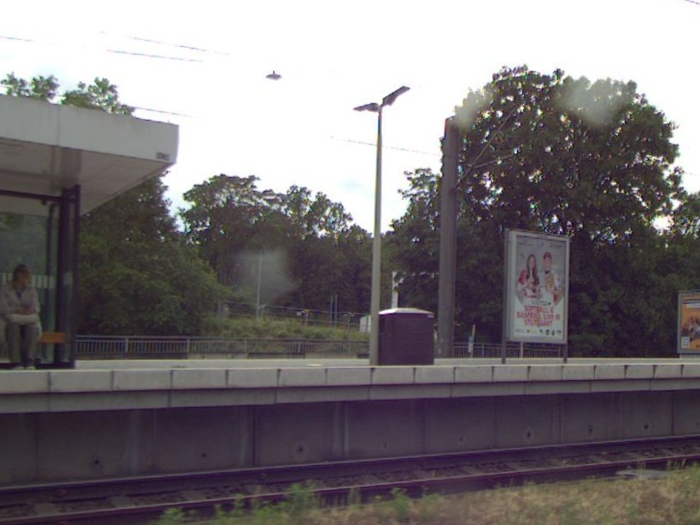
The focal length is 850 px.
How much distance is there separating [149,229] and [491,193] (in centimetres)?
2118

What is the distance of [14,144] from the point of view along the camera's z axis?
361 inches

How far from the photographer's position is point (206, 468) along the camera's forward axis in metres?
9.61

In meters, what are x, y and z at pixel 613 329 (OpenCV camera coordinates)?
(13.21, 3.21, 41.97)

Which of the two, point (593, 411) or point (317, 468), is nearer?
point (317, 468)

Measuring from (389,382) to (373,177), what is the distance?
432cm

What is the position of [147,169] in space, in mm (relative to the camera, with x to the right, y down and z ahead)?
(-2339, -1015, 10132)

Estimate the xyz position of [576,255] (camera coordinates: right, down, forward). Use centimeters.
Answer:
(1177, -33, 4401)

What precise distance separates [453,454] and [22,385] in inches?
184

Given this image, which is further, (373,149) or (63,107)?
(373,149)

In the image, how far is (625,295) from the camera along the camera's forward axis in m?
42.0

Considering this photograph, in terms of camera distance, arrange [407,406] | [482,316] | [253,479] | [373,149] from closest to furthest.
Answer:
[253,479] → [407,406] → [373,149] → [482,316]

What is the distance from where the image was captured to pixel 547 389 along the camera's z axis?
40.1 ft

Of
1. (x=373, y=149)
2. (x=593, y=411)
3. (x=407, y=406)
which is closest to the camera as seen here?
(x=407, y=406)

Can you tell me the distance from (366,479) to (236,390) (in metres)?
1.73

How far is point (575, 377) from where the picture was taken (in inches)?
462

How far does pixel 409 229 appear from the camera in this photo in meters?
43.5

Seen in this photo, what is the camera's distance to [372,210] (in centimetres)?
1359

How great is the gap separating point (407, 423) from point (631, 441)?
3.02 metres

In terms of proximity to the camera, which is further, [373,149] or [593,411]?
[373,149]

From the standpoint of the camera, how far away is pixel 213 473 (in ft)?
27.8

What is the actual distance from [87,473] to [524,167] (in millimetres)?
34122

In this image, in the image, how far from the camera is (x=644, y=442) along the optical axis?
11229mm
